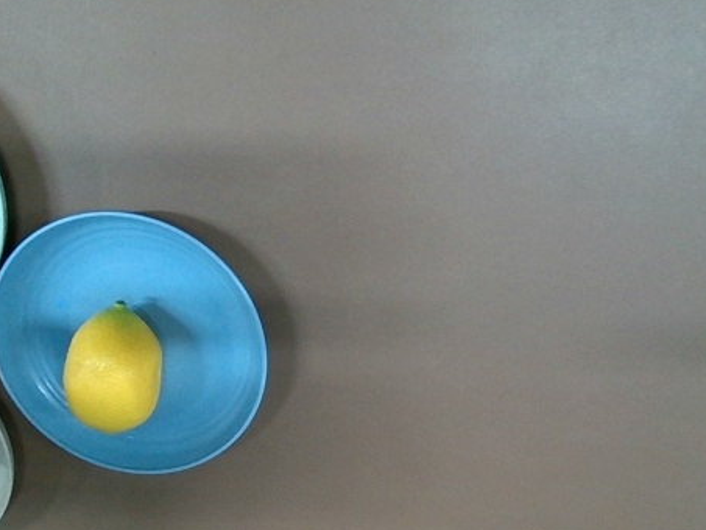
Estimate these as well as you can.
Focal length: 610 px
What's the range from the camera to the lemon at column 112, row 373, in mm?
391 millimeters.
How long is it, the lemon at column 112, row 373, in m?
0.086 meters, roughly.
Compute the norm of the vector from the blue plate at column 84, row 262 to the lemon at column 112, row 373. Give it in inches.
Best guess: 3.4 inches.
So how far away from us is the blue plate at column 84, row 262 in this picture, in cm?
Roughly 41.8 centimeters from the viewpoint.
